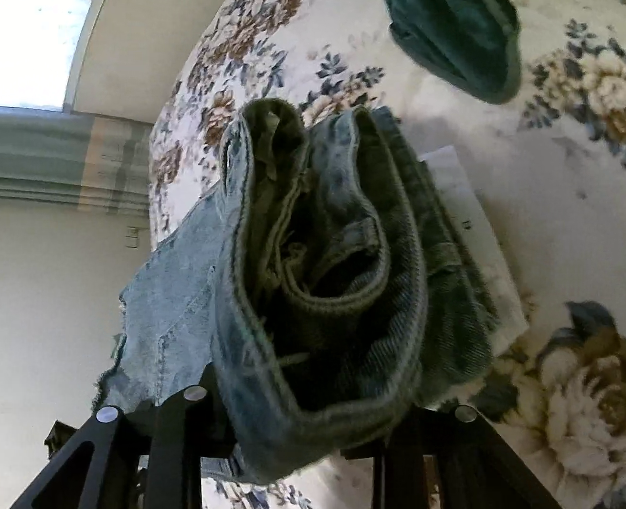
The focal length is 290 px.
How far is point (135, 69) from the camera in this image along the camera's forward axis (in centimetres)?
94.8

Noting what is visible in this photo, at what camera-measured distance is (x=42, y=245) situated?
1.304 metres

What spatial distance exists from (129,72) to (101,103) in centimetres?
23.7

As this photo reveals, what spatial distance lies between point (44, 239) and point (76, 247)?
0.257m

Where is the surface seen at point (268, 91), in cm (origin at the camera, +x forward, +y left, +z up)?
(38.3, 6.1, 24.1)

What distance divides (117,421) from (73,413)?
1.898m

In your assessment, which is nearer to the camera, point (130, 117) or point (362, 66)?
point (362, 66)

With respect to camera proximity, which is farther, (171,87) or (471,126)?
(171,87)

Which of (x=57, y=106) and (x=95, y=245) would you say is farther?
(x=95, y=245)

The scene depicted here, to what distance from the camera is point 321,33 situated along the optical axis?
30.7 centimetres

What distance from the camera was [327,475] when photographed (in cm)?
24.7

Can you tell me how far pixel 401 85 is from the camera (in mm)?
229

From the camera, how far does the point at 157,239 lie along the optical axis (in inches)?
28.94

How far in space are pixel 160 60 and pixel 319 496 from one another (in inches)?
58.87

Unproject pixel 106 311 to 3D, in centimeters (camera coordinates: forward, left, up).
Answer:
(148.9, 128.5, -35.7)

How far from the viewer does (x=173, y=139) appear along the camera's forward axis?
2.380 ft

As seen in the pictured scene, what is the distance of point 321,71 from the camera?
0.304 meters
